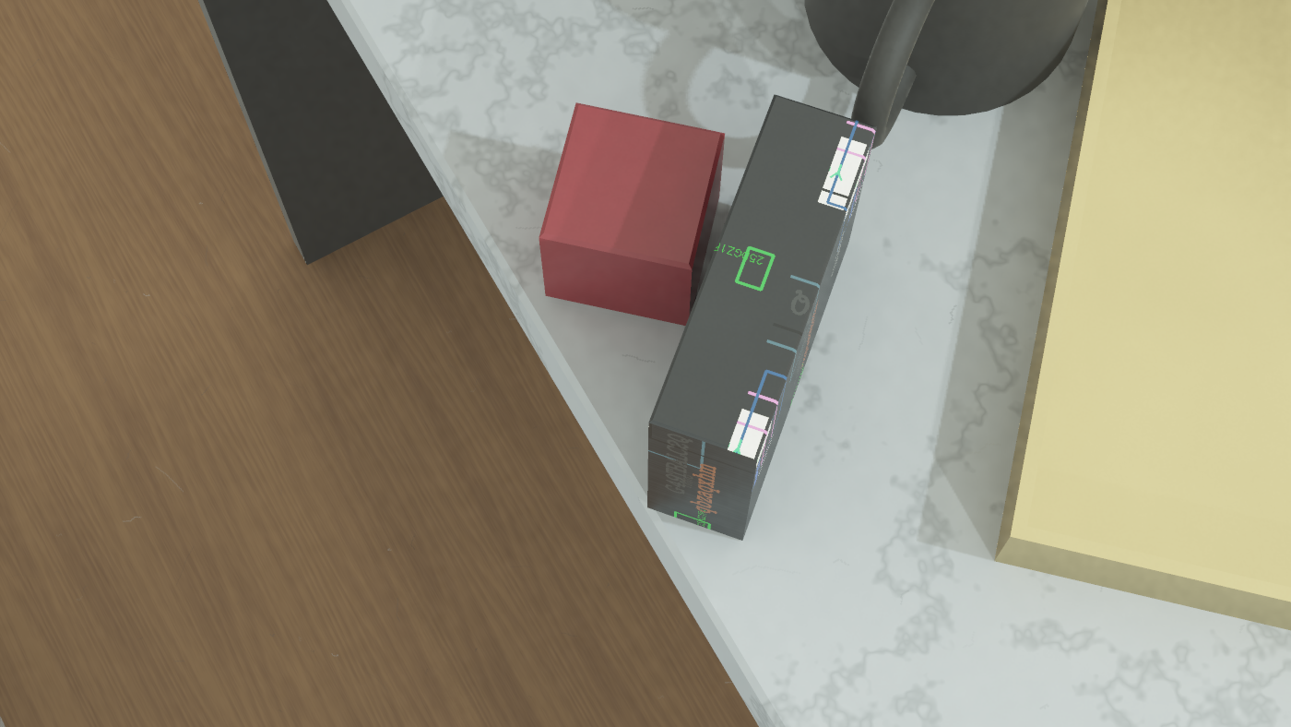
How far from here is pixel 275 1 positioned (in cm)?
101.7

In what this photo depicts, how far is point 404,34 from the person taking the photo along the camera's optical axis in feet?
1.948

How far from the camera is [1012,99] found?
1.914ft

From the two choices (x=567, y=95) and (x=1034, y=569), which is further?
(x=567, y=95)

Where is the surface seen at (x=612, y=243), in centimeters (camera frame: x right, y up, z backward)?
(-0.9, 3.2, -52.2)

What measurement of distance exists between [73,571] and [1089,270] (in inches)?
32.70

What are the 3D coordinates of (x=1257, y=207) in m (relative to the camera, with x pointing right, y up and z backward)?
(0.180, 0.046, -0.570)

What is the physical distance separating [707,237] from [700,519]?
0.084 metres

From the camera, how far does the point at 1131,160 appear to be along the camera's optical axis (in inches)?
22.66

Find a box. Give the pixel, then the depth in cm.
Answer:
(756, 316), 48.2 cm

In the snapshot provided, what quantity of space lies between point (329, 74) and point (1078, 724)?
0.707m

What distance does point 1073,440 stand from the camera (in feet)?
1.785

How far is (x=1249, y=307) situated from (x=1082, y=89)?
83 millimetres

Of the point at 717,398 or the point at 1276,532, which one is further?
the point at 1276,532

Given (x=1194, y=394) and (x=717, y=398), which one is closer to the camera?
(x=717, y=398)

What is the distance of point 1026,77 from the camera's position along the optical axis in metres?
0.574

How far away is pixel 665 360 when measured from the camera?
0.556 meters

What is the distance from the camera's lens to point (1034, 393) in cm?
53.1
